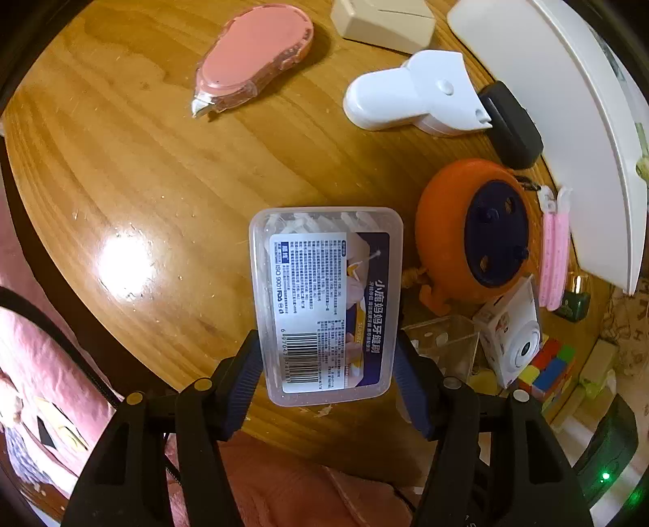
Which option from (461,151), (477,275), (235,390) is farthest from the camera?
(461,151)

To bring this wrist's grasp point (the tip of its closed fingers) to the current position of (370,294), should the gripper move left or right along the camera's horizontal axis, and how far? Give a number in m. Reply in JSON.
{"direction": "right", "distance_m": 0.017}

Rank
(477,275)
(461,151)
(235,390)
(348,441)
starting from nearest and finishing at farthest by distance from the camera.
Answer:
(235,390) → (477,275) → (461,151) → (348,441)

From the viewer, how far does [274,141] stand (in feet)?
0.336

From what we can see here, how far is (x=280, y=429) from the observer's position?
0.457 feet

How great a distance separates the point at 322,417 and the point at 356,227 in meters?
0.124

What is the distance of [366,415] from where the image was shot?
0.486 feet

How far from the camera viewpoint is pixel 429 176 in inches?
4.71

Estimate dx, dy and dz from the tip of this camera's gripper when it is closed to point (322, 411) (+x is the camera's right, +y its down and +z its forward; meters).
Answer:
(-0.001, 0.054, 0.010)

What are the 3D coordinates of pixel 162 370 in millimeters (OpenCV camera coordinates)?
(-96, 59, 117)

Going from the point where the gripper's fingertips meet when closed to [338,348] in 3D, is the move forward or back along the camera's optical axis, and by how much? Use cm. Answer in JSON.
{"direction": "back", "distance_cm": 3.5}

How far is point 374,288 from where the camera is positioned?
92mm

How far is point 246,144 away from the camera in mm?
101

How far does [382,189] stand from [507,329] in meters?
0.127

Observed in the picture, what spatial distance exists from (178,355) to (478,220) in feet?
0.545

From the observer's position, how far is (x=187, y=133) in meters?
0.093

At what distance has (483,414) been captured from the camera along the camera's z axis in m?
0.059

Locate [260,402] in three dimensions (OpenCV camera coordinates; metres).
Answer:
(-0.039, 0.079, 0.132)

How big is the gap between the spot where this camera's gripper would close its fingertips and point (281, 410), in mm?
58

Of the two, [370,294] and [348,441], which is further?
[348,441]

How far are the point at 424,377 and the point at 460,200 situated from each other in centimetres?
7.3

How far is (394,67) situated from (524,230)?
115 mm

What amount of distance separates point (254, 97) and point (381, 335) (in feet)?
0.401

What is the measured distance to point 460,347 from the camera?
0.463 feet

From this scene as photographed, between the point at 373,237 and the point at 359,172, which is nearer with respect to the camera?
the point at 373,237

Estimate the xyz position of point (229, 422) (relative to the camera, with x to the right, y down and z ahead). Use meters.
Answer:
(-0.030, 0.048, 0.064)
